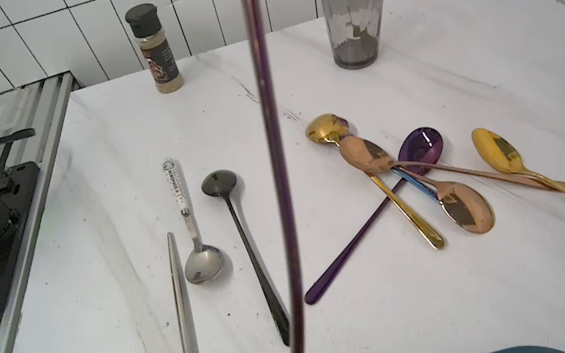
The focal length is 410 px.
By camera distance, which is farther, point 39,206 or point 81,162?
point 81,162

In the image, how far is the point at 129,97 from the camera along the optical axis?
1.991 feet

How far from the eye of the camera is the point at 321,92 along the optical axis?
1.744 feet

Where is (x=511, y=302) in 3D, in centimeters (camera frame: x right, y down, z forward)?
(17.6, 9.0, 31.1)

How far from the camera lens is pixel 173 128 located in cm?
54.1

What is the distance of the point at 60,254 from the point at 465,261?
39.6 cm

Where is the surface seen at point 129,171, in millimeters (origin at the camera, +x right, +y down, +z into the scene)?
(-184, -5, 503)

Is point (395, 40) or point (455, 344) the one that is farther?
point (395, 40)

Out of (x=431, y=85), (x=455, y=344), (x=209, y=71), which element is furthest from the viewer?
(x=209, y=71)

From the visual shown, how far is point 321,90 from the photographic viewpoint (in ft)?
1.752

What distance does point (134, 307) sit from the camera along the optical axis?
37.8 centimetres

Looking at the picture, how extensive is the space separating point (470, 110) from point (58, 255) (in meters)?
0.467

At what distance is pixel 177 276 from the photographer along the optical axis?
1.257 ft

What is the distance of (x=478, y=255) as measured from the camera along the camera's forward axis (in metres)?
0.343

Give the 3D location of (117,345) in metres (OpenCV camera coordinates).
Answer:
(-0.140, 0.135, 0.356)

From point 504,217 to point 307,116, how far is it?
24.2 cm

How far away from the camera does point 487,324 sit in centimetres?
30.5

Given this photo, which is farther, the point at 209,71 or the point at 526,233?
the point at 209,71

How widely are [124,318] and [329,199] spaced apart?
0.708 feet

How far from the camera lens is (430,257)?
0.350m

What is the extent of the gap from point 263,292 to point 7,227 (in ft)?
1.003

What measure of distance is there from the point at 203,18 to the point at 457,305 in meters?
0.547

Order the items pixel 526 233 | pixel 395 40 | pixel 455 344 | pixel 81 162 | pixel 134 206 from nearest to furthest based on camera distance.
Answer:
pixel 455 344
pixel 526 233
pixel 134 206
pixel 81 162
pixel 395 40
